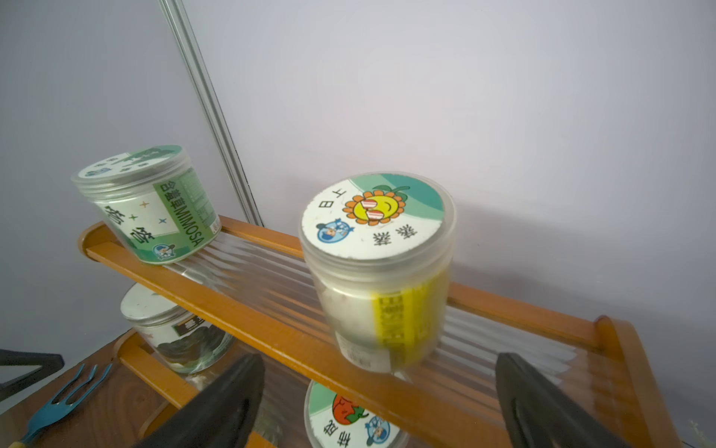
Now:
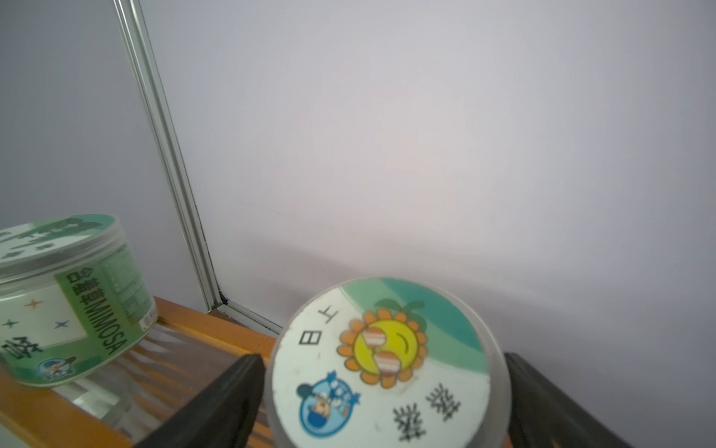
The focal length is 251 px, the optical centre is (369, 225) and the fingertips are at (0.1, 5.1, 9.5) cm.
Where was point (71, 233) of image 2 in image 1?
[156, 157]
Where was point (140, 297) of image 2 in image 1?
[208, 209]
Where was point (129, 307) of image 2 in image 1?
[202, 214]
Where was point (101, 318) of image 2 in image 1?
[186, 220]
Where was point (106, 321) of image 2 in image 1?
[188, 222]
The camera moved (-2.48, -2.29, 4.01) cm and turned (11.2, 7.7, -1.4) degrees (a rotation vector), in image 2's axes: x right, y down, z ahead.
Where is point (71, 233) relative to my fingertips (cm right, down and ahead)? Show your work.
Match in image 1: (156, 157)
Lens distortion: small, but non-square pixels can throw off triangulation
Depth by eye ~ 14.7 cm
Right of the camera = (x - centre x) * depth / focal length = (71 - 369) * 14.7 / 251 = -17.5 cm
Down from the camera = (y - centre y) * depth / focal length = (233 - 225) * 14.7 / 251 = 0.5 cm
From the fingertips = (right, down, depth) - fingertips = (-17.5, 0.5, 14.7) - (0.1, 5.1, 9.5) = (-17.6, -4.6, 5.2) cm
Would closing now pinch that exact spot? no
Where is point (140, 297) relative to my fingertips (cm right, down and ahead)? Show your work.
Match in image 1: (208, 209)
Lens distortion: small, but non-square pixels can throw off triangulation
Depth by eye ~ 17.9 cm
Right of the camera ~ -16.4 cm
Down from the camera ~ 4.8 cm
From the fingertips = (right, down, depth) - fingertips = (-16.4, 4.8, 17.9) - (0.1, 5.1, 9.5) = (-16.5, -0.3, 8.4) cm
Would closing now pinch that exact spot? no
